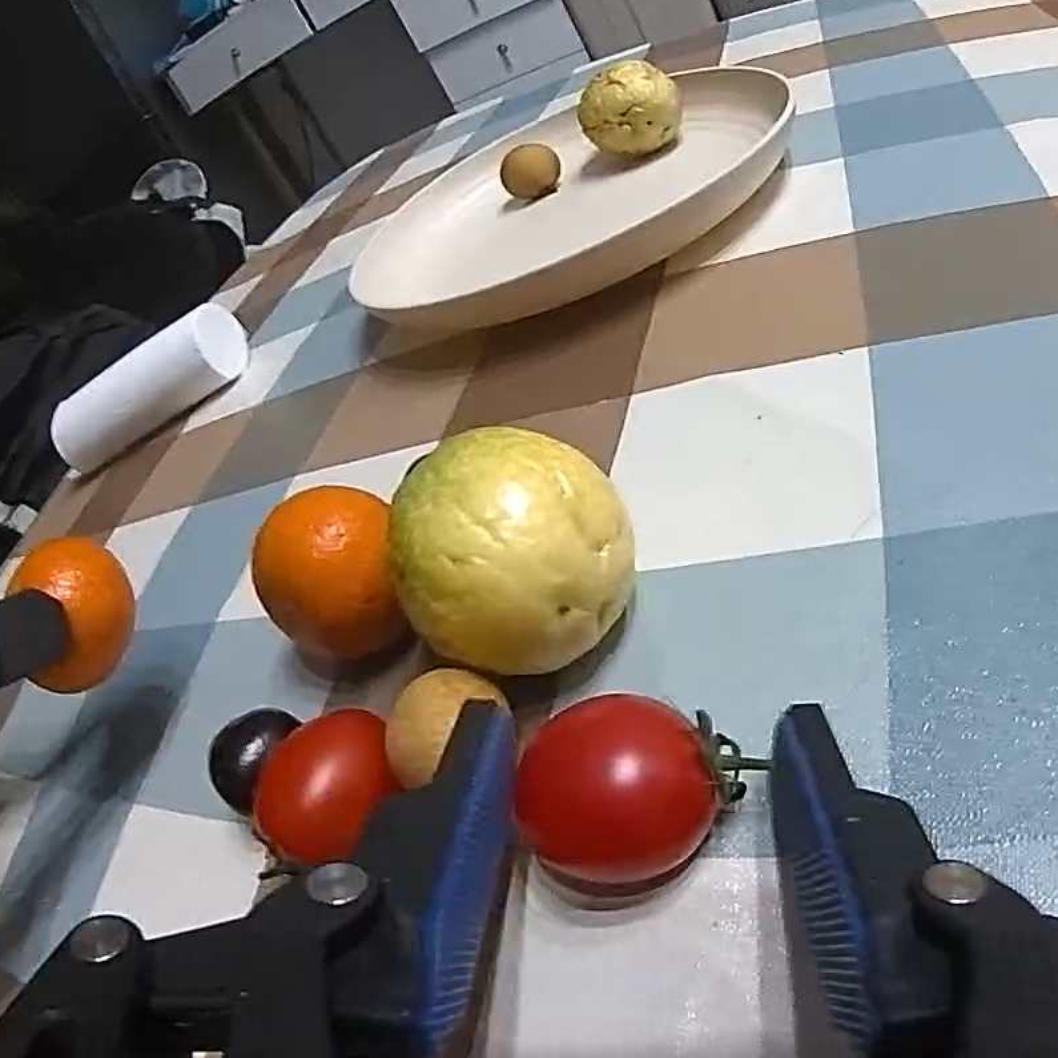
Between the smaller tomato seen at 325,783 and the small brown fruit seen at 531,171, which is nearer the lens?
The smaller tomato is closer.
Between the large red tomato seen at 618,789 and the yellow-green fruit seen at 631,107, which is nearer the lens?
The large red tomato is closer.
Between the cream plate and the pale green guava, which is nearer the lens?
The pale green guava is closer.
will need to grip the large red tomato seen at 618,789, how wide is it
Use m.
0.032 meters, roughly.
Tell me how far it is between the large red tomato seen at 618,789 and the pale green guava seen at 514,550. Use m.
Best guess: 0.049 meters.
